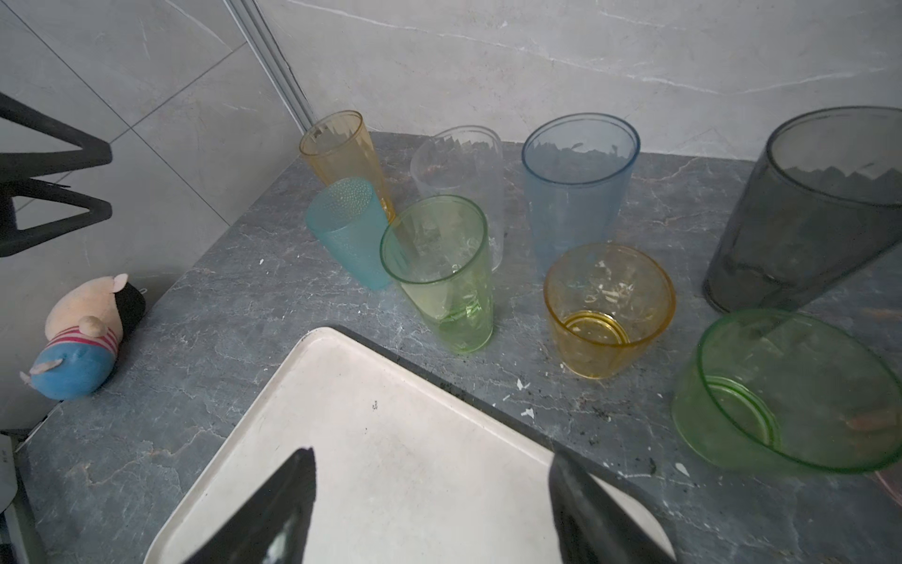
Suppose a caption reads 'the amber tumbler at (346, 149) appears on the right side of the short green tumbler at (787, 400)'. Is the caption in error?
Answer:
yes
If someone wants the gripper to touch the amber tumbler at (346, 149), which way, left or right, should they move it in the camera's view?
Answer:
left
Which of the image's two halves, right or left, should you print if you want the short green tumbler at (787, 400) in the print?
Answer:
right
